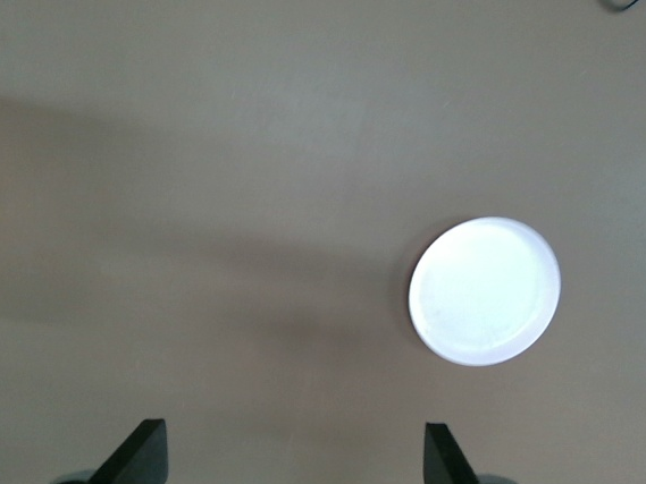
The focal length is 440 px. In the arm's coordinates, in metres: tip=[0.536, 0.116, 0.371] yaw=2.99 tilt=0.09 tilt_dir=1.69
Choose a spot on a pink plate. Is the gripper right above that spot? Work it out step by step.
Pink plate: at (484, 290)
Spot straight below the gripper: (308, 259)
Error right in the image: about 0.218 m
Error up in the image: about -0.043 m
Image right, in the arm's axes = (cos(yaw), sin(yaw)) = (cos(2.99), sin(2.99)) = (-0.989, 0.151)
Image up, in the arm's axes = (-sin(yaw), cos(yaw)) = (-0.151, -0.989)
Move = error right * image right + error up * image up = 0.218 * (-0.989, 0.151) + (-0.043) * (-0.151, -0.989) = (-0.209, 0.075) m
Goal = tip + move = (0.536, 0.116) + (-0.209, 0.075) = (0.327, 0.191) m
Distance to move = sqrt((-0.209)^2 + 0.075^2) = 0.222 m
Lined up (within 0.02 m)? 0.222 >= 0.02, so no
